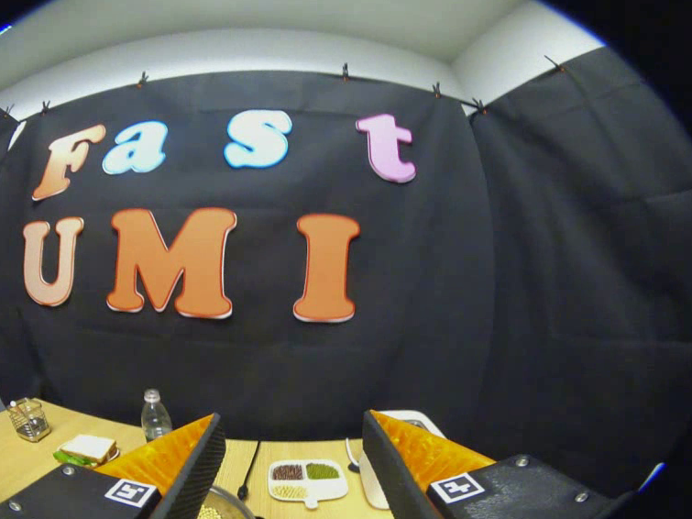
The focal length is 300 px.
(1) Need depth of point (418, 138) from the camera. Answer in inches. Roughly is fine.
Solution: 32 inches.
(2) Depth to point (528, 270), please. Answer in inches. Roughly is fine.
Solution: The depth is 33 inches.
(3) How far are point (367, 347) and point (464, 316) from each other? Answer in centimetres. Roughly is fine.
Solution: Just about 29 centimetres.
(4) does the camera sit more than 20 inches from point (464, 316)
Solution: yes
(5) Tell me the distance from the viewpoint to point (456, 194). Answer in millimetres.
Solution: The camera is 814 millimetres from point (456, 194).
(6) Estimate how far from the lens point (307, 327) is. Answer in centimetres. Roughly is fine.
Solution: The depth is 69 centimetres.
